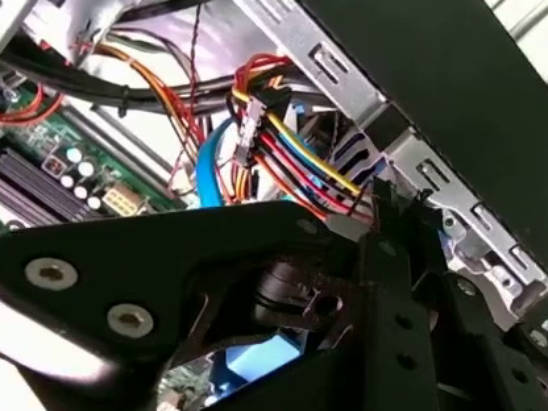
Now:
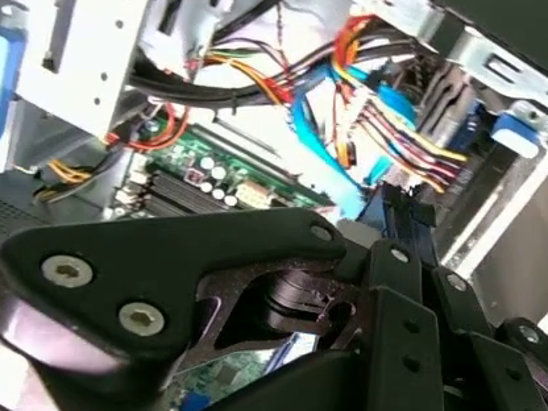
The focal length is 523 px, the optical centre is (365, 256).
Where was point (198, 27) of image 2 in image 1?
[98, 8]
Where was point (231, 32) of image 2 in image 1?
[136, 18]
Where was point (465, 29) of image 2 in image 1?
[408, 129]
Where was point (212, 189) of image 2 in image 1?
[74, 184]
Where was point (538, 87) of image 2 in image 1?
[462, 201]
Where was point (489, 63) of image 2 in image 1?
[421, 167]
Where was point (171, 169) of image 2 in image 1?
[26, 150]
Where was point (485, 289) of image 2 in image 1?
hidden
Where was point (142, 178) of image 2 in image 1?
out of view
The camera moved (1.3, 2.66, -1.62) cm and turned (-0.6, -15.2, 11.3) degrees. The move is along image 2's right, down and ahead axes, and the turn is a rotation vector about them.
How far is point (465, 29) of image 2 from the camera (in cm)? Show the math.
In image 1: (408, 129)
Lens distortion: small
Corrected for the turn = (408, 129) rotated by (0.6, 15.2, -11.3) degrees = (525, 96)
Parallax in y = 96 − 29 = 67 px
Pixels from centre = 96 − 256 = -160 px
Depth = (focal length × move down − pixels from centre × move ahead) ÷ parallax = (523 × 2.66 − (-160) × (-1.62)) ÷ 67 = (1391.18 − 259.2) ÷ 67 = 1131.98 ÷ 67 = 16.9 cm
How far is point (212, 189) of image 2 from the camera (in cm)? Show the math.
In image 1: (74, 184)
Lens distortion: small
Corrected for the turn = (74, 184) rotated by (0.6, 15.2, -11.3) degrees = (227, 226)
Parallax in y = 226 − 189 = 37 px
Pixels from centre = 226 − 256 = -30 px
Depth = (focal length × move down − pixels from centre × move ahead) ÷ parallax = (523 × 2.66 − (-30) × (-1.62)) ÷ 37 = (1391.18 − 48.6) ÷ 37 = 1342.58 ÷ 37 = 36.3 cm
